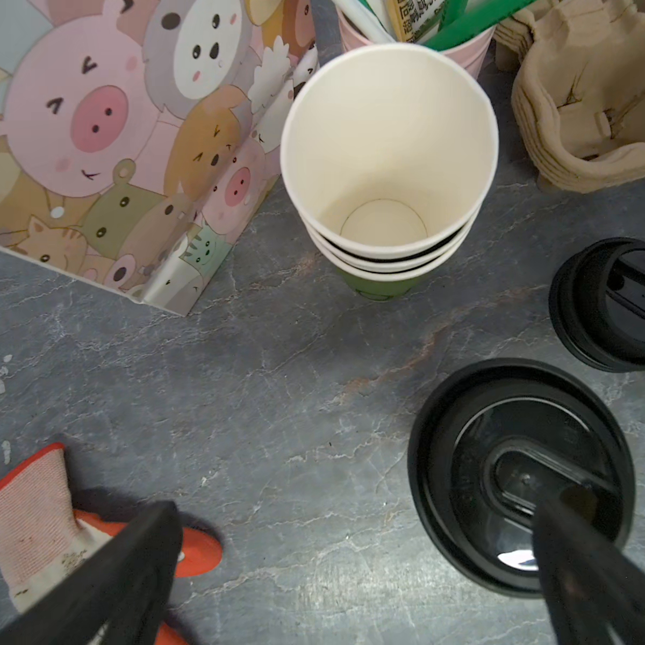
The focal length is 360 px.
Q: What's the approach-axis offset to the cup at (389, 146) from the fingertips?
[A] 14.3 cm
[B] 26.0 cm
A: A
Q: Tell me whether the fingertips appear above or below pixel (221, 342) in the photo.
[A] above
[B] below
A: B
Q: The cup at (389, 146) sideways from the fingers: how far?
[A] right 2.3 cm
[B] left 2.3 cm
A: A
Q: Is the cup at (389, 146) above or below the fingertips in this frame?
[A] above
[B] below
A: A
